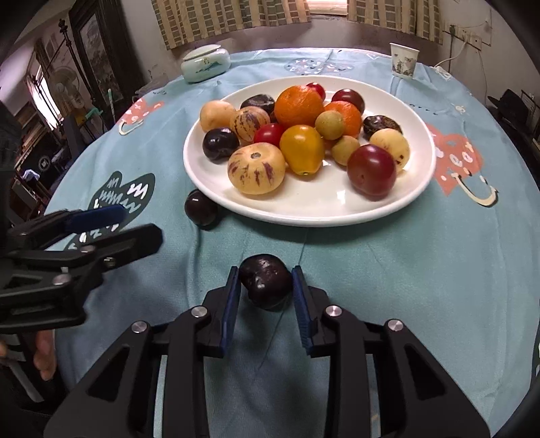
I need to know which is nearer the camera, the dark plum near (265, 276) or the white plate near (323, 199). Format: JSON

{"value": "dark plum"}

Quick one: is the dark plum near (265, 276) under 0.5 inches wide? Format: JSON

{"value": false}

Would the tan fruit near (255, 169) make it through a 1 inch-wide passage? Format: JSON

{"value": false}

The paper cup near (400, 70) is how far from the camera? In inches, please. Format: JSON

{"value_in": 12.0}

